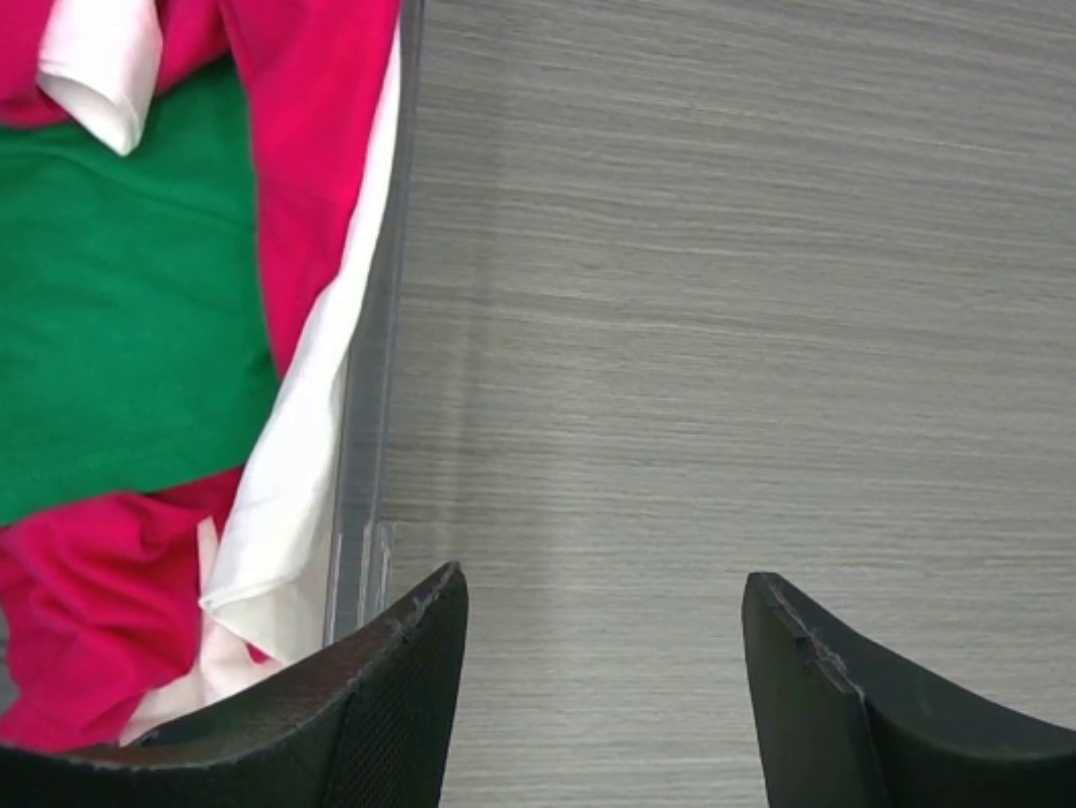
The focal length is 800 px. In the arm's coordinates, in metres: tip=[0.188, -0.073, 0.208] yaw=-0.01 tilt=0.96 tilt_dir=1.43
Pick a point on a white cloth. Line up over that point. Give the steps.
White cloth: pixel (102, 45)
Going straight down, the gripper lands at: (529, 565)
Gap right in the picture ≈ -0.140 m
Gap up in the picture ≈ 0.163 m
Picture right, in the arm's axes = (cos(yaw), sin(yaw)) = (cos(-0.01), sin(-0.01)) = (1.000, -0.010)
Picture up, in the arm's axes = (-sin(yaw), cos(yaw)) = (0.010, 1.000)
Move = gap right * picture right + gap up * picture up = -0.140 * (1.000, -0.010) + 0.163 * (0.010, 1.000) = (-0.138, 0.164) m
Goal = tip + move = (0.188, -0.073) + (-0.138, 0.164) = (0.050, 0.091) m
Distance to move = sqrt((-0.138)^2 + 0.164^2) = 0.214 m
Lined up already (within 0.02 m)? 0.214 >= 0.02, so no
